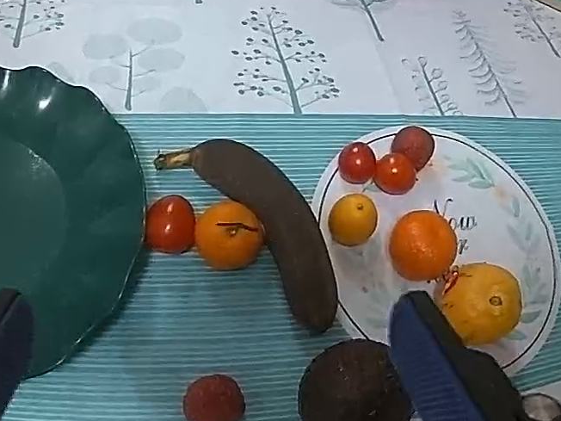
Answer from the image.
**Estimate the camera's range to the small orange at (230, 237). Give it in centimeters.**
Roughly 29.5 cm

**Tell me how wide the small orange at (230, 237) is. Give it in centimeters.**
Roughly 3.9 cm

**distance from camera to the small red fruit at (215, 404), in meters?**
Roughly 0.247 m

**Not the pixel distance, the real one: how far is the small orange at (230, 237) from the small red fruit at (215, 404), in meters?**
Roughly 0.094 m

